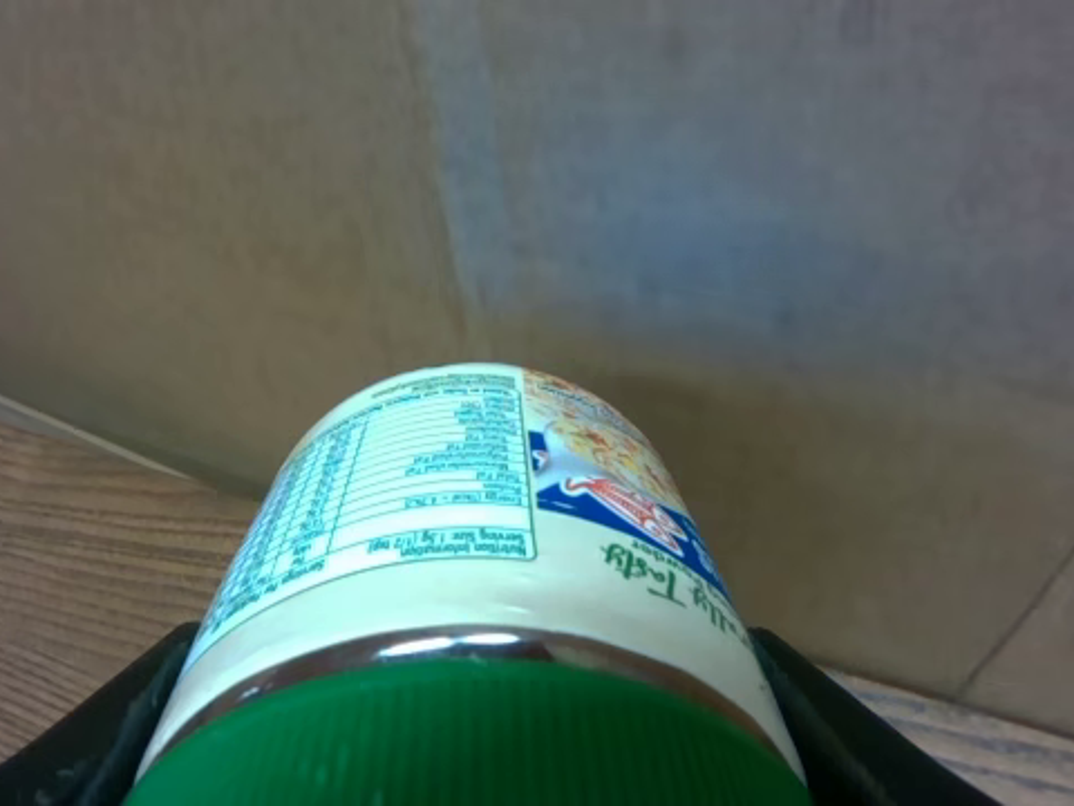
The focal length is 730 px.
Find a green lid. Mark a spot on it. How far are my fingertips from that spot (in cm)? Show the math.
Where the fingertips would meet: pixel (495, 666), depth ≈ 9.5 cm
Green lid: pixel (426, 730), depth ≈ 5.7 cm
Ahead = object depth − fingertip depth = 5.7 − 9.5 = -3.8 cm
Right of the fingertips ≈ -0.5 cm
Down from the fingertips ≈ -0.9 cm
Total distance = √(ahead² + right² + down²) = √((-3.8)² + (-0.5)² + (-0.9)²) = 3.9 cm
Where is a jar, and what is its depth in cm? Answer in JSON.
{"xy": [470, 645], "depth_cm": 6.3}
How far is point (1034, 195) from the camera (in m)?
0.116
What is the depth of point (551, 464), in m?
0.086
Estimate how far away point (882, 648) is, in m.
0.224
